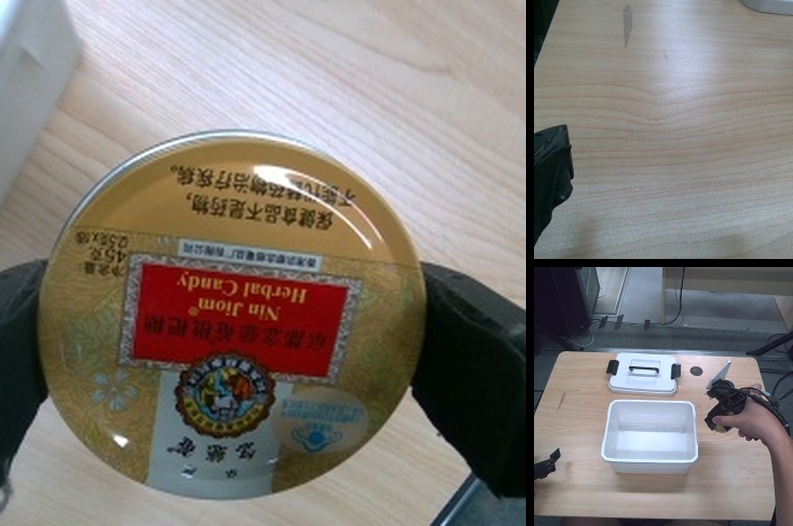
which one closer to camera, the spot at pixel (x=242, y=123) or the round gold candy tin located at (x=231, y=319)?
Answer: The round gold candy tin located at (x=231, y=319) is closer.
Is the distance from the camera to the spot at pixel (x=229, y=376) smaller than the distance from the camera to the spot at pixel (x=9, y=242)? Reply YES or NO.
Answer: YES
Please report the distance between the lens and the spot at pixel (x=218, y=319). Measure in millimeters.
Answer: The spot at pixel (x=218, y=319) sits about 82 mm away.
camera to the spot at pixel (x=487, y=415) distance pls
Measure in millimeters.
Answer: The depth is 79 mm.
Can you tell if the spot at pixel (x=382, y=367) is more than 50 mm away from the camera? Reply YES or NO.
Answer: YES
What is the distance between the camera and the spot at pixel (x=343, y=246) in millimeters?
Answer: Its depth is about 83 mm.
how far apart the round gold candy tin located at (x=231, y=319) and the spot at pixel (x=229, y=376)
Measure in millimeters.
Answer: I get 11 mm.
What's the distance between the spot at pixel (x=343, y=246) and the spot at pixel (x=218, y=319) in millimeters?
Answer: I'd say 24 mm.
